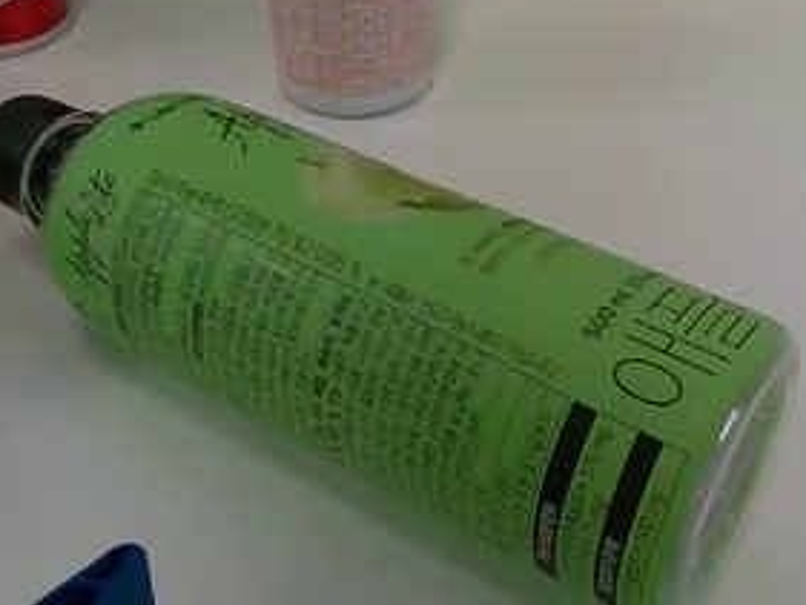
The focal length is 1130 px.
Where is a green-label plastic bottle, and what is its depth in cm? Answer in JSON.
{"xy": [598, 425], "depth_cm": 19.8}
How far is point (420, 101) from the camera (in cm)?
38.5
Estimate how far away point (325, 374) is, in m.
0.22
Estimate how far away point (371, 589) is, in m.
0.23
